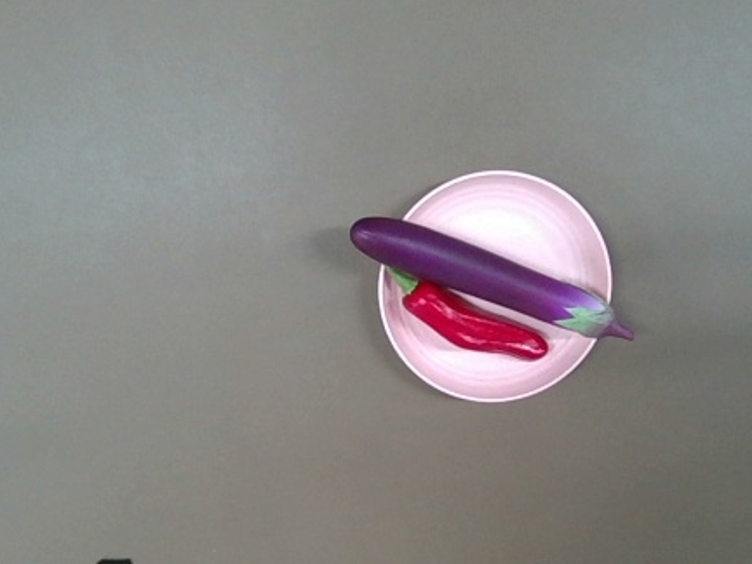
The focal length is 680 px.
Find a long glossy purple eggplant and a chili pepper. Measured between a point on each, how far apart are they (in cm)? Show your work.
Long glossy purple eggplant: at (434, 256), depth ≈ 53.1 cm
Chili pepper: at (449, 315), depth ≈ 56.1 cm
Gap in the image plane ≈ 4.8 cm
Depth gap = 56.1 − 53.1 = 3.0 cm
Distance = √(gap in the image plane² + depth gap²) = √(4.8² + 3.0²) = 5.7 cm
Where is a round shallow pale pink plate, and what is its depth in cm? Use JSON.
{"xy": [512, 213], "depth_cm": 58.3}
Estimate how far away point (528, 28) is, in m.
0.555
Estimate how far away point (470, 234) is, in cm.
58.8
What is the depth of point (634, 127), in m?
0.570
